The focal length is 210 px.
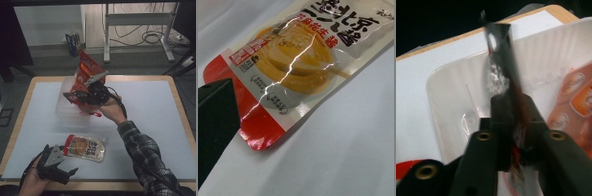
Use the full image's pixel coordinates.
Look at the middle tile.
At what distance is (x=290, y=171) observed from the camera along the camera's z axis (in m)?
0.130

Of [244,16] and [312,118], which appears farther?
[244,16]

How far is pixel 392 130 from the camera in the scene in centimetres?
12.7

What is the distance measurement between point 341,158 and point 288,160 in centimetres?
3.4

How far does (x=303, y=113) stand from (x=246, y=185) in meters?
0.056

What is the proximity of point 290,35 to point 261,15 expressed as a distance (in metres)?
0.063

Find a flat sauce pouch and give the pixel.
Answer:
(308,58)

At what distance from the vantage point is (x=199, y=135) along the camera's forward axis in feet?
0.217

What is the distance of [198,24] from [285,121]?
0.443 ft

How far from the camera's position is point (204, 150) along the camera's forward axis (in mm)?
69

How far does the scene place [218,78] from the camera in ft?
0.532

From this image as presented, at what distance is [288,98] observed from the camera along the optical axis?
0.459 feet

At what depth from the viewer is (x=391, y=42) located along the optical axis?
16.0 centimetres

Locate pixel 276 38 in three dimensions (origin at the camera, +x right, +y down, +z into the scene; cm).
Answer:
(-1.4, -4.5, 16.0)

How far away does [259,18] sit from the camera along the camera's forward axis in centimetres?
20.3

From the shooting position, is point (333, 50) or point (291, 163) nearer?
point (291, 163)

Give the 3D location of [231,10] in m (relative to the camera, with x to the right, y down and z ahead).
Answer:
(-0.064, -0.088, 0.216)

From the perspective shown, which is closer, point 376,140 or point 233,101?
point 233,101
